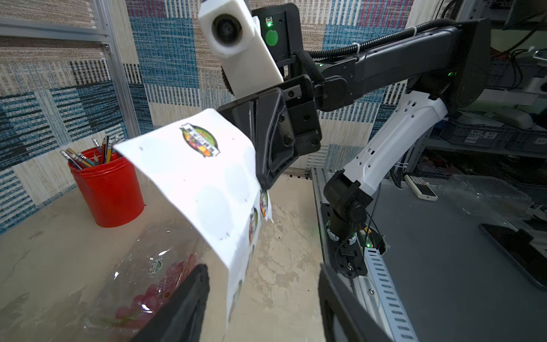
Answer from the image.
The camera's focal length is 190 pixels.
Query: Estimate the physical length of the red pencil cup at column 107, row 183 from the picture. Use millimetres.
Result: Around 150 mm
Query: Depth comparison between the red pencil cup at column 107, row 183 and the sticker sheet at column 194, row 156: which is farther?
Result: The red pencil cup
